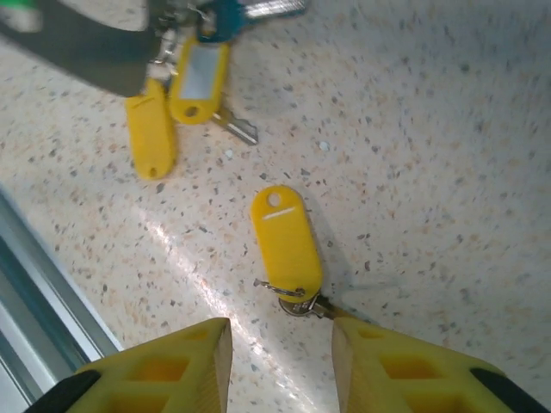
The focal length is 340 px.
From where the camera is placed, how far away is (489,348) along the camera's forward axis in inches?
4.85

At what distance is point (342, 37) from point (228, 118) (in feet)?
0.194

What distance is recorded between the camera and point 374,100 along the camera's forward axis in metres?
0.138

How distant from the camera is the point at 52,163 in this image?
166 mm

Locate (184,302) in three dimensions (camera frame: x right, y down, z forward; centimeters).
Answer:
(-4.0, 4.1, 14.8)

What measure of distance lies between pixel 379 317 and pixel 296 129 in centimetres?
8.4

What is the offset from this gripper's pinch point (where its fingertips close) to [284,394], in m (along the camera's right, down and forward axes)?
(0.002, 0.041, 0.043)

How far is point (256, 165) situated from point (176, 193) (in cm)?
3.9

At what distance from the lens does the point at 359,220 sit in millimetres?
136

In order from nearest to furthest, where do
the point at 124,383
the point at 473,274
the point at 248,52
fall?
the point at 124,383
the point at 473,274
the point at 248,52

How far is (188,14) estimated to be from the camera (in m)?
0.155

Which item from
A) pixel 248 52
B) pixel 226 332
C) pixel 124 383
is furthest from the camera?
pixel 248 52

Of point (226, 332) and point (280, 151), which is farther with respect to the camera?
point (280, 151)

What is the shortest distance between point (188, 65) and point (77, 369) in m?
0.154

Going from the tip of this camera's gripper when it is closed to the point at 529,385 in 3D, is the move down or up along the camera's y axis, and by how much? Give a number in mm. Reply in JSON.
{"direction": "down", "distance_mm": 28}

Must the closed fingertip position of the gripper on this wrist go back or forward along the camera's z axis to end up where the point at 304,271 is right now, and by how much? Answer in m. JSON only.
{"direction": "forward", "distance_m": 0.042}

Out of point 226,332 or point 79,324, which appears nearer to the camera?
point 226,332

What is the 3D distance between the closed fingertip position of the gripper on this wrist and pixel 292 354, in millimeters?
51

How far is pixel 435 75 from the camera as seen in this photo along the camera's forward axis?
0.133m

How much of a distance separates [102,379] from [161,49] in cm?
14.4

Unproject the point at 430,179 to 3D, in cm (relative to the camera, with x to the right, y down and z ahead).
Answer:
(6.0, -1.2, 13.1)

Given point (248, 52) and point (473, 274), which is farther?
point (248, 52)

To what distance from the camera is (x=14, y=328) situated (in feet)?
0.544

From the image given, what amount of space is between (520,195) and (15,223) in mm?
232

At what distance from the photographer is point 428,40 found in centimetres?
13.5

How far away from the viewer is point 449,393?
2.28 inches

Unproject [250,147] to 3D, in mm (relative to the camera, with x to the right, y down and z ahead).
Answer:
(-11, -27, 147)
